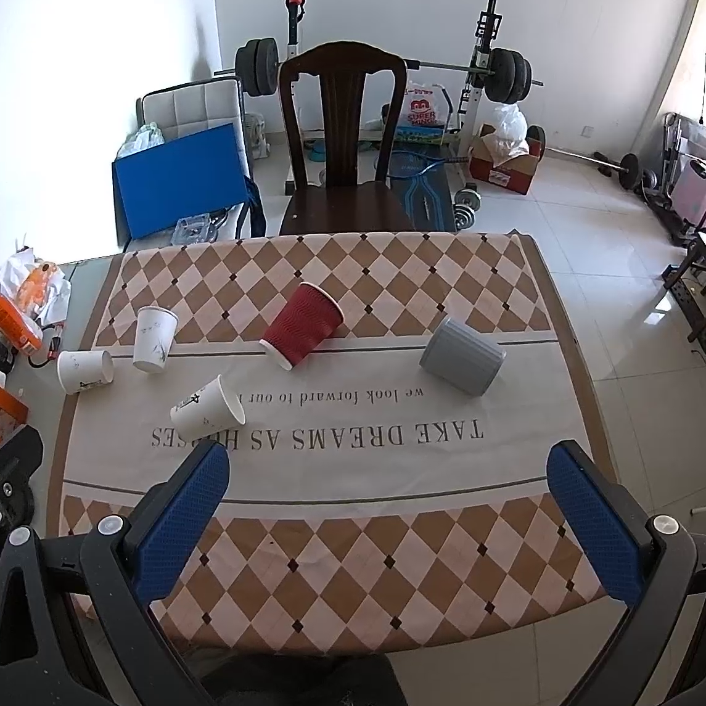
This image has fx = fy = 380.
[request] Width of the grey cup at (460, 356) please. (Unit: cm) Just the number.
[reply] 10.4
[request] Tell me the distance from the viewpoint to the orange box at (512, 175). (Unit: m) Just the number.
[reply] 2.051
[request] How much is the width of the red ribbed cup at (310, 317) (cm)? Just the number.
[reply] 7.3
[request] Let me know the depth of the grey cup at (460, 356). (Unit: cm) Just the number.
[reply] 51.4
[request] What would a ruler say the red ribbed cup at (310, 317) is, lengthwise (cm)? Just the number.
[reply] 12.0
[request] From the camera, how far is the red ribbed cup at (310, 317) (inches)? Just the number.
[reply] 21.0
